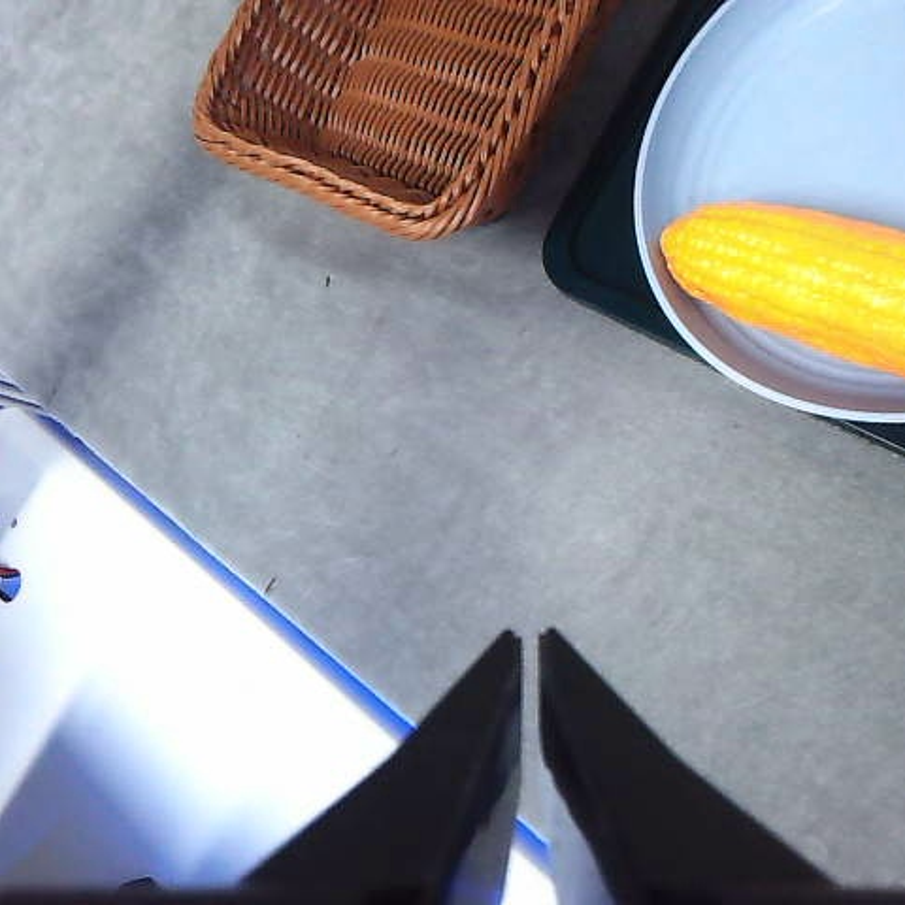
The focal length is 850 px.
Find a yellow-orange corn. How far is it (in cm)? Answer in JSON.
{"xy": [855, 295], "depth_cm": 27.7}
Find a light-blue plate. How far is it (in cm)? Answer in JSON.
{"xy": [815, 114], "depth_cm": 34.0}
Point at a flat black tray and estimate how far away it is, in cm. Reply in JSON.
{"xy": [596, 247], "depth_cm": 37.2}
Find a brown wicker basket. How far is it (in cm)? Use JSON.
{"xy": [387, 95], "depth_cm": 43.2}
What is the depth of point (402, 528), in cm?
38.6
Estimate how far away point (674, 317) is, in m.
0.324
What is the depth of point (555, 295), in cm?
37.9
